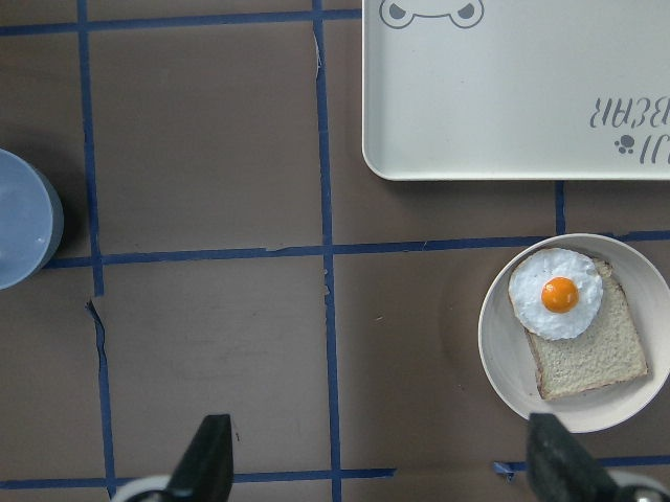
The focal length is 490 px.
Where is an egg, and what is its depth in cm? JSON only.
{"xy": [555, 290], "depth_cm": 46.5}
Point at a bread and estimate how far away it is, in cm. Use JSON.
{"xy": [605, 356], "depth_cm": 48.4}
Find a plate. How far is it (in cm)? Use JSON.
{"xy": [594, 410], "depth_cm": 49.2}
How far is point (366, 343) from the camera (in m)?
0.504
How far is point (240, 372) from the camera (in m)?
0.507
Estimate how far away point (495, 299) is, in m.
0.486
